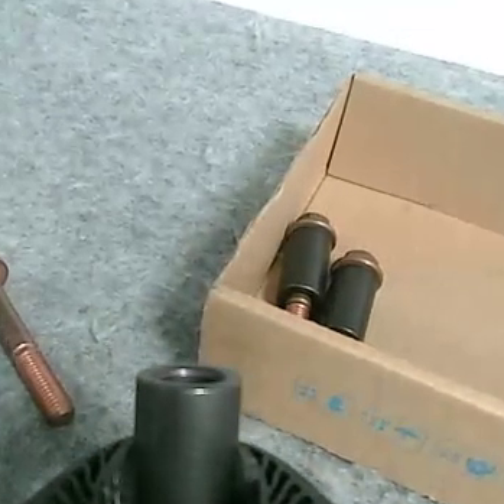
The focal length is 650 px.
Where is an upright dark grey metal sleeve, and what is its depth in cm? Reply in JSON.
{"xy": [185, 419], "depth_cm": 11.3}
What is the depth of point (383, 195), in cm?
30.7
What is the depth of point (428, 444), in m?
0.188
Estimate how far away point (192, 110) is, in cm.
33.8
